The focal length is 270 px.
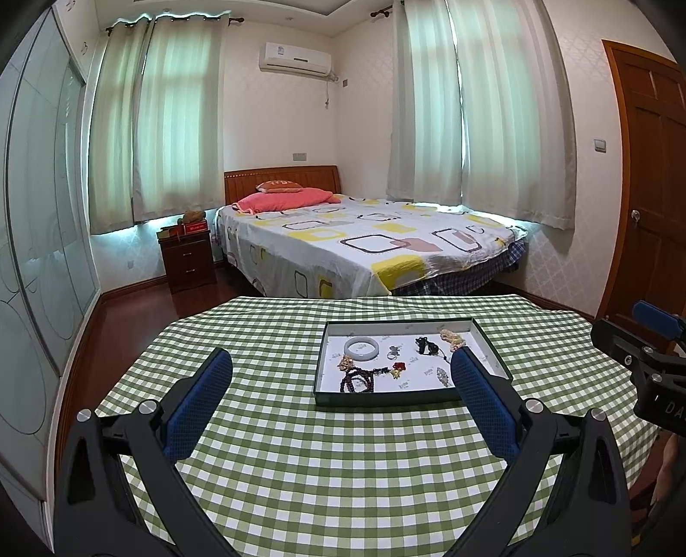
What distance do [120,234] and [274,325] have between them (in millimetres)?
2248

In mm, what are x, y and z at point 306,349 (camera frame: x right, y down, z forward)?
(-74, 145, 526)

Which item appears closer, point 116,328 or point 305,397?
point 305,397

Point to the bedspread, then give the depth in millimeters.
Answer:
(367, 239), 1089 millimeters

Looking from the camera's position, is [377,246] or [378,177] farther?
[378,177]

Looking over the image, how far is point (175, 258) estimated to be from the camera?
1887 millimetres

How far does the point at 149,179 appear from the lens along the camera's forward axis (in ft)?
5.680

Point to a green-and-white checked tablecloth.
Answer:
(342, 450)

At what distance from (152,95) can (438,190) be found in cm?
265.5

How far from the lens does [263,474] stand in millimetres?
262

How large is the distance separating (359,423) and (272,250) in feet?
3.467

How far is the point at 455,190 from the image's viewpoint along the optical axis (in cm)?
188.4

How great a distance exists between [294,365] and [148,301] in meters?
2.020

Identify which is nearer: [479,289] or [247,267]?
[479,289]

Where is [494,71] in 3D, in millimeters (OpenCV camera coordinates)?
(1096, -1489, 1236)

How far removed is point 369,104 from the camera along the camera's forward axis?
2368 millimetres

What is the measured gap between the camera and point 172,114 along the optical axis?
5.566 ft

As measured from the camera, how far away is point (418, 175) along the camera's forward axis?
2.056 m

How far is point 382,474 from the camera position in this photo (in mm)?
267
